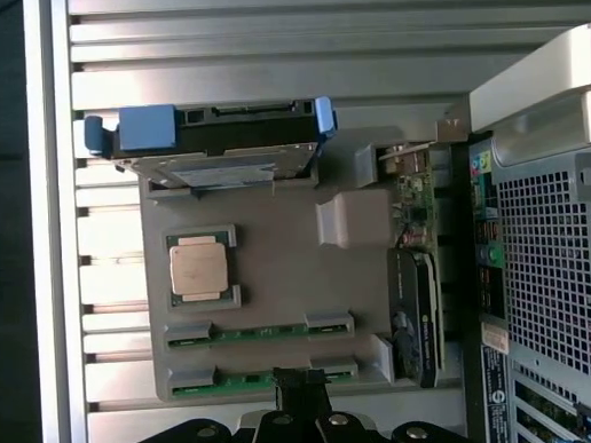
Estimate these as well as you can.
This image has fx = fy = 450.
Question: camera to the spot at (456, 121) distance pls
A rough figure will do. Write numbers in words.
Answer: twenty-five centimetres

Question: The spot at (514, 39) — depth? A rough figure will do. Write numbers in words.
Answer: thirty-nine centimetres

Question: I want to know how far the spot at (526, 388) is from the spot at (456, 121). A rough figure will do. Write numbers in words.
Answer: twenty centimetres

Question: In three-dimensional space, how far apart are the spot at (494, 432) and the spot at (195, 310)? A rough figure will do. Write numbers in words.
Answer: twenty-six centimetres

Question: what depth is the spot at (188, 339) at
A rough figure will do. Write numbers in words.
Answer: thirty-four centimetres

